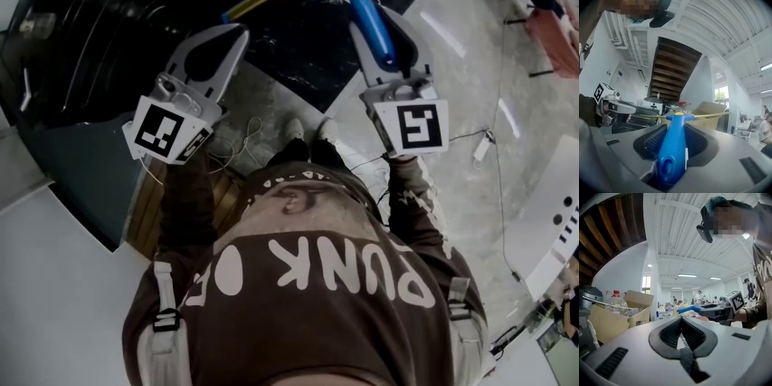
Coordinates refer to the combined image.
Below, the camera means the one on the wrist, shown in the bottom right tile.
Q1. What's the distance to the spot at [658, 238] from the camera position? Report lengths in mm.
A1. 1309

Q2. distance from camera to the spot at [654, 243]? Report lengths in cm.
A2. 127.3

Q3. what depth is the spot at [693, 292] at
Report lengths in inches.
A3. 203.8

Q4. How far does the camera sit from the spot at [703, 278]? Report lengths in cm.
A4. 432.2

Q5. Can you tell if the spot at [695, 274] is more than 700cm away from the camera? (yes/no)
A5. No.

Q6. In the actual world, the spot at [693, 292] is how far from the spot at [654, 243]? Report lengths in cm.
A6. 479.7

